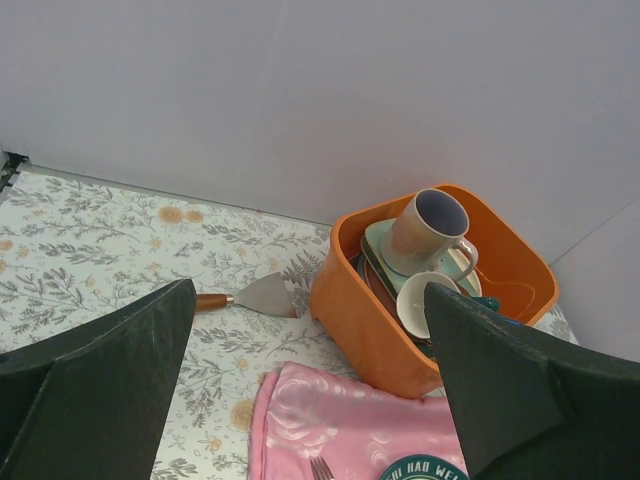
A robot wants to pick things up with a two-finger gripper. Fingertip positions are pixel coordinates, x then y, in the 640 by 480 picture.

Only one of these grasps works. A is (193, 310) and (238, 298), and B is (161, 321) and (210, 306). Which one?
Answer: A

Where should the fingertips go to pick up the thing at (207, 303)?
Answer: [[211, 289], [220, 320]]

